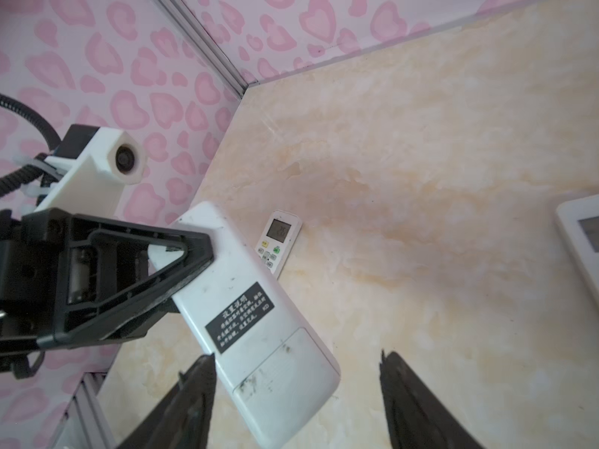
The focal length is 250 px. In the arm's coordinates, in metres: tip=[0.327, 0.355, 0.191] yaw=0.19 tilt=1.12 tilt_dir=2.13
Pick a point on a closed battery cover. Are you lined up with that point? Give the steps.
Closed battery cover: at (288, 373)
Where the gripper would land if lowered straight down: (414, 375)
Gap right in the image ≈ -0.027 m
Gap up in the image ≈ 0.000 m
Image right, in the arm's axes = (cos(yaw), sin(yaw)) = (cos(0.19), sin(0.19)) = (0.982, 0.189)
Image up, in the arm's axes = (-sin(yaw), cos(yaw)) = (-0.189, 0.982)
Move = gap right · image right + gap up · image up = -0.027 · (0.982, 0.189) + 0.000 · (-0.189, 0.982) = (-0.027, -0.005) m
Goal = tip + move = (0.327, 0.355) + (-0.027, -0.005) = (0.300, 0.350) m
Length of the move = √((-0.027)² + (-0.005)²) = 0.027 m
Lined up (within 0.02 m)? 0.027 ≥ 0.02, so no
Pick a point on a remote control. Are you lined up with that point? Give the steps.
Remote control: at (249, 296)
Where the gripper would land if lowered straight down: (414, 375)
Gap right in the image ≈ -0.042 m
Gap up in the image ≈ 0.036 m
Image right, in the arm's axes = (cos(yaw), sin(yaw)) = (cos(0.19), sin(0.19)) = (0.982, 0.189)
Image up, in the arm's axes = (-sin(yaw), cos(yaw)) = (-0.189, 0.982)
Move = gap right · image right + gap up · image up = -0.042 · (0.982, 0.189) + 0.036 · (-0.189, 0.982) = (-0.048, 0.027) m
Goal = tip + move = (0.327, 0.355) + (-0.048, 0.027) = (0.279, 0.382) m
Length of the move = √((-0.048)² + 0.027²) = 0.055 m
Lined up (within 0.02 m)? 0.055 ≥ 0.02, so no
